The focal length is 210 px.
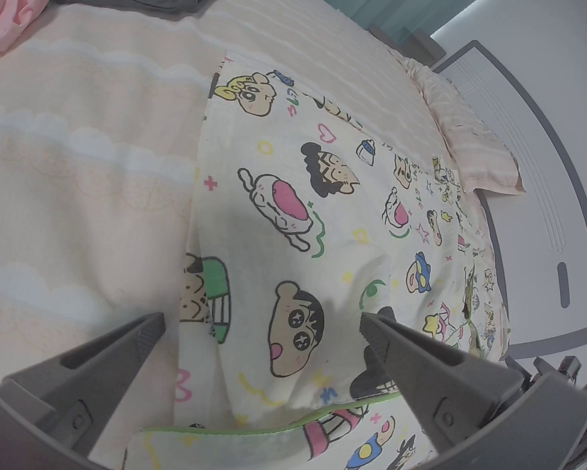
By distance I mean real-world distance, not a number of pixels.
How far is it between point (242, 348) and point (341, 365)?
0.05 meters

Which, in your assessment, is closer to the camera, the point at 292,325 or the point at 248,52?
the point at 292,325

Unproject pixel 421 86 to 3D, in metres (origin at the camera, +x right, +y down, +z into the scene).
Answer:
(0.520, -0.553, 0.627)

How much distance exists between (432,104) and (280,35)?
67.8 centimetres

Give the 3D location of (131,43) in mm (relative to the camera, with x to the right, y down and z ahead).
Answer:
(-119, -146, 88)

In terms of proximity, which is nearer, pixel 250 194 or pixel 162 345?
pixel 162 345

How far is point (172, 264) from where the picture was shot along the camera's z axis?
81 mm

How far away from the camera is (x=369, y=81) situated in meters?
0.32

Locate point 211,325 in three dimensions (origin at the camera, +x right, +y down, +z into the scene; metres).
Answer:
(-0.033, 0.038, 0.079)

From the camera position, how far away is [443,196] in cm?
30.7

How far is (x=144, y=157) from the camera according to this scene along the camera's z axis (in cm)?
8.4

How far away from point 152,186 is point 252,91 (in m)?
0.10

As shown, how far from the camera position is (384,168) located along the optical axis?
0.21 metres

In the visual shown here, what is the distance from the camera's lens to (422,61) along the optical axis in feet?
3.08

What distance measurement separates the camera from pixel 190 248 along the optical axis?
8.6 centimetres

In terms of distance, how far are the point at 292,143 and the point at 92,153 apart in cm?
12.4

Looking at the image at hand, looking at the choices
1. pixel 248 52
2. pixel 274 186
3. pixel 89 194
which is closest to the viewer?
pixel 89 194

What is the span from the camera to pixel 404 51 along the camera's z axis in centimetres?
101.2

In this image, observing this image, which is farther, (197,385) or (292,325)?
(292,325)

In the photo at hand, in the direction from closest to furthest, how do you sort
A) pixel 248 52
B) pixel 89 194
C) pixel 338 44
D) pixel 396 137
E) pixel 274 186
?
pixel 89 194, pixel 274 186, pixel 248 52, pixel 396 137, pixel 338 44

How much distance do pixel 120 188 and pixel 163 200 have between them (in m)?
0.02

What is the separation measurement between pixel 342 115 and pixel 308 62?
98 millimetres

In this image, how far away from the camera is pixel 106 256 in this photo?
0.217 feet
